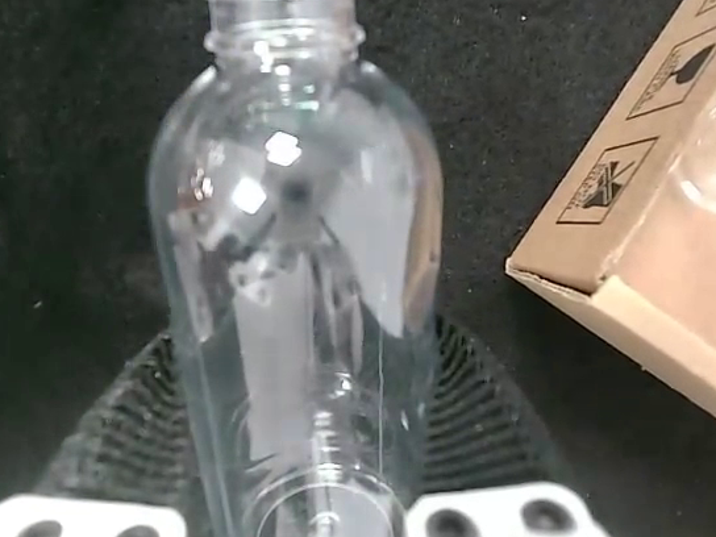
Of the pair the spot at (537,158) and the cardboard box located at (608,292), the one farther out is the spot at (537,158).
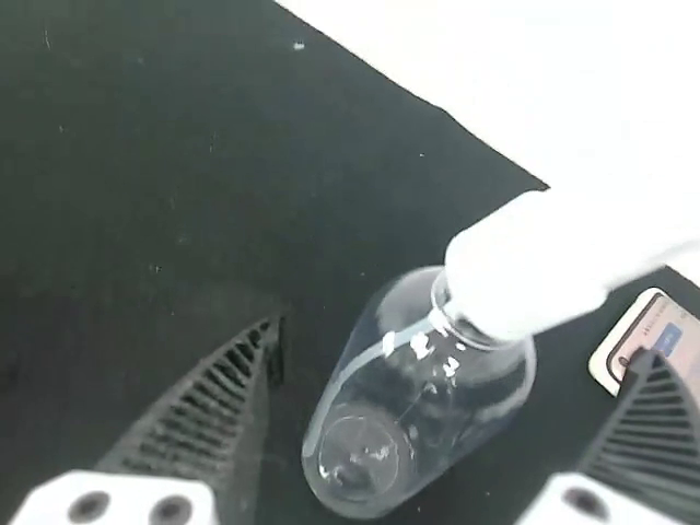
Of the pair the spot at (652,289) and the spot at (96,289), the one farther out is the spot at (652,289).
